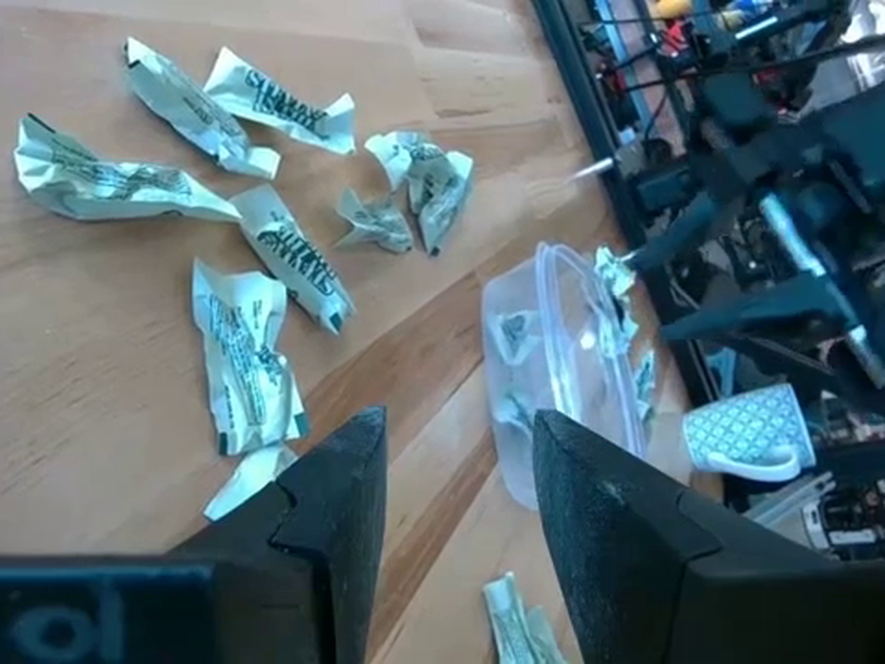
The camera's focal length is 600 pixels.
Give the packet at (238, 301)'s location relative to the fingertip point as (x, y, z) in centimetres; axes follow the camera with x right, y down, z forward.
-6.5, -3.1, 7.9
